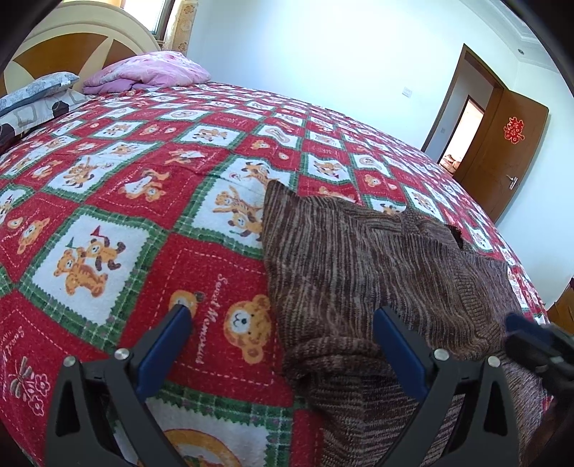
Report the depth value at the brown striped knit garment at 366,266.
0.153m.
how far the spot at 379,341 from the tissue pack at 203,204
No tissue pack visible.
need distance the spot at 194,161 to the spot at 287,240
0.149m.
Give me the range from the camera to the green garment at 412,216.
Green garment not visible.
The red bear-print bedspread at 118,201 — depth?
0.142m.
